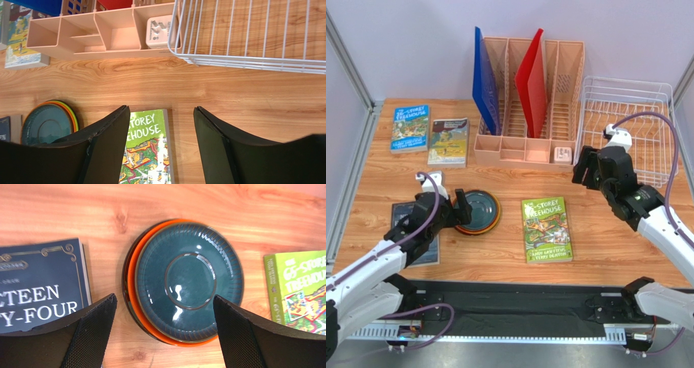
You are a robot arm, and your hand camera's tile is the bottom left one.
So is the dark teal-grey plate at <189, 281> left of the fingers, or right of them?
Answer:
right
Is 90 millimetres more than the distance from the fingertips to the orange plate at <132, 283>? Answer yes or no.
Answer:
yes
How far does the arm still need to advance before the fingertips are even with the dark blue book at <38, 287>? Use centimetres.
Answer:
1.3
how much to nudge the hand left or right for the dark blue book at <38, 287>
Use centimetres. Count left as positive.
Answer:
12.4
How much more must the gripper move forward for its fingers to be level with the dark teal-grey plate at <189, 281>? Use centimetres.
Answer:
4.6
